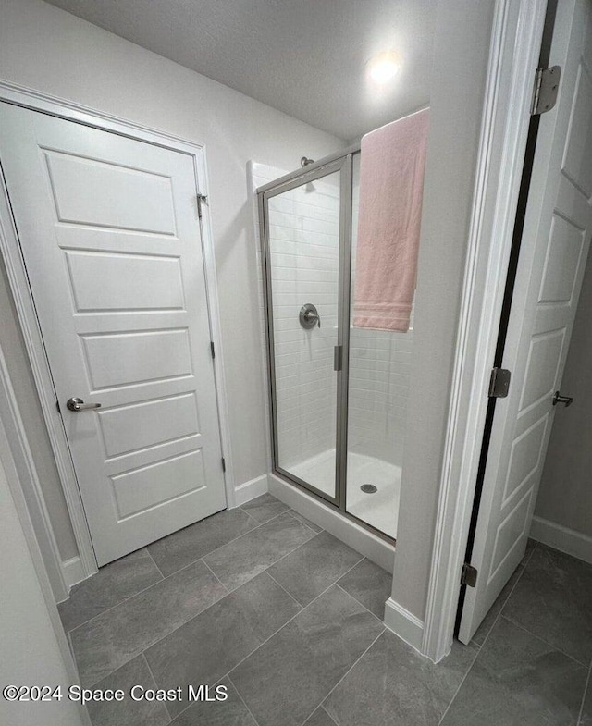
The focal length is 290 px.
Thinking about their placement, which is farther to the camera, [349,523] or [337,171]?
[349,523]

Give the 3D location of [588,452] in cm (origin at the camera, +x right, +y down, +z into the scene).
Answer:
(147, 45, 148)

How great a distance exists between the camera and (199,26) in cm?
126

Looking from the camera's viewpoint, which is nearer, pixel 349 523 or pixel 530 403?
pixel 530 403

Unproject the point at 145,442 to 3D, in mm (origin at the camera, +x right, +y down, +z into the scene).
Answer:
(-841, 445, 1649)

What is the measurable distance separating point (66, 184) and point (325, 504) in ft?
6.91

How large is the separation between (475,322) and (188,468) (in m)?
1.72

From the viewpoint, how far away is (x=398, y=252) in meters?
1.12

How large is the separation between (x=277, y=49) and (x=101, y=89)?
0.83m

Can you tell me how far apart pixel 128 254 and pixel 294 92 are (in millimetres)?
1338

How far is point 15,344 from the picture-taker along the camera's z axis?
1.25 m

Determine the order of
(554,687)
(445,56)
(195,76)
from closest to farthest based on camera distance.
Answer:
(445,56) → (554,687) → (195,76)

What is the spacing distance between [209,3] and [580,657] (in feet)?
9.57

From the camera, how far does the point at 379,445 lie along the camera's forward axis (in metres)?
2.43

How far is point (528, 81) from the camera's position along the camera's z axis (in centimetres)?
72

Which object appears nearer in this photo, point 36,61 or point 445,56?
point 445,56

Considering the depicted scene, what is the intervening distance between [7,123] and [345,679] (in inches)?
97.4

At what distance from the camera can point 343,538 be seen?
1.72 metres

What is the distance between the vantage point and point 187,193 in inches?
62.6

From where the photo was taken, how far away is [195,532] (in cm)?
184

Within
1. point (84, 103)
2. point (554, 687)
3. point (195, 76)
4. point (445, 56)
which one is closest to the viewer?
point (445, 56)

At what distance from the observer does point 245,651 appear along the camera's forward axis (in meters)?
1.19

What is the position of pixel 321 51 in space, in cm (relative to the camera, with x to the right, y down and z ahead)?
(12, -150, 142)
